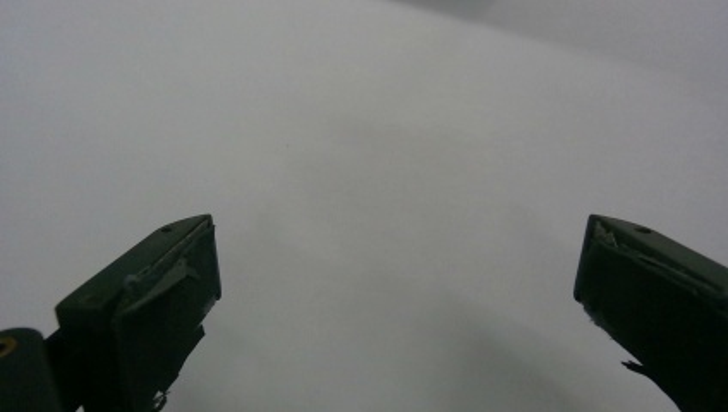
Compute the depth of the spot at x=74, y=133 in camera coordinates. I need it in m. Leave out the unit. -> 0.186
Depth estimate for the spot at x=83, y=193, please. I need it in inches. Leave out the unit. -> 6.6
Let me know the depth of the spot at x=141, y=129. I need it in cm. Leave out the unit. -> 18.5
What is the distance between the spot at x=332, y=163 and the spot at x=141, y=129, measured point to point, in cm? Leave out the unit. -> 10.0
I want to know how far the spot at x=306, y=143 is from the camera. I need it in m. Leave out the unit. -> 0.175
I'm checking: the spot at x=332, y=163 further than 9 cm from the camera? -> Yes
